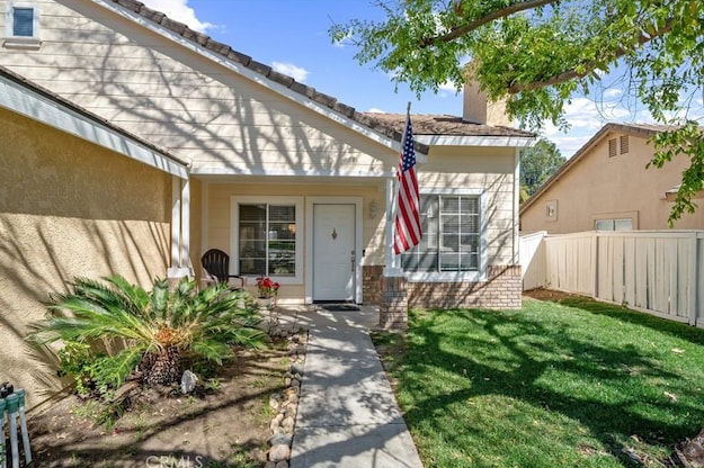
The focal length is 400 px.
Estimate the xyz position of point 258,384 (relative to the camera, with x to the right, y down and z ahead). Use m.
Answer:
(-1.15, 1.85, 4.94)

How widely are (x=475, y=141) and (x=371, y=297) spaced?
4360 millimetres

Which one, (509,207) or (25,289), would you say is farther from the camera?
(509,207)

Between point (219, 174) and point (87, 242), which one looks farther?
point (219, 174)

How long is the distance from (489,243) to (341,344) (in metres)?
4.83

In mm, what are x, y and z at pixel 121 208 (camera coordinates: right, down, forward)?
(-3300, -363, 5723)

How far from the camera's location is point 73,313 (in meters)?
4.61

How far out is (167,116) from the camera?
743cm

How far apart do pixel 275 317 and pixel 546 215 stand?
50.5ft

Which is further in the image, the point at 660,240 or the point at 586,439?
the point at 660,240

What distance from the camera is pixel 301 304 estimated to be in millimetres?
9523

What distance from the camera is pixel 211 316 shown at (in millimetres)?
5307

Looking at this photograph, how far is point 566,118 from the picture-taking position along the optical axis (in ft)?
28.3

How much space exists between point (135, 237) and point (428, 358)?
479cm

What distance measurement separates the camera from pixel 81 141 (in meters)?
4.83

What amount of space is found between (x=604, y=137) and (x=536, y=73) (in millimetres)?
10971

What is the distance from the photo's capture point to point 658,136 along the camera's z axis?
5.20 m

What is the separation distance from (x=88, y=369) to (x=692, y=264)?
10254 millimetres

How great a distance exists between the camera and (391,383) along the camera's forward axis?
16.7ft

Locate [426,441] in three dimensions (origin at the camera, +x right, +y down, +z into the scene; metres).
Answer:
(0.69, 1.93, 3.72)

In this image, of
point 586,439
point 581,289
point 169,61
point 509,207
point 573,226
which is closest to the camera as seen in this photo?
point 586,439

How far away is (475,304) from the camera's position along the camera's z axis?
9461 millimetres

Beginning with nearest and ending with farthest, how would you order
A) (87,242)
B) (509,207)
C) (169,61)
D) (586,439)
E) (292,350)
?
1. (586,439)
2. (87,242)
3. (292,350)
4. (169,61)
5. (509,207)
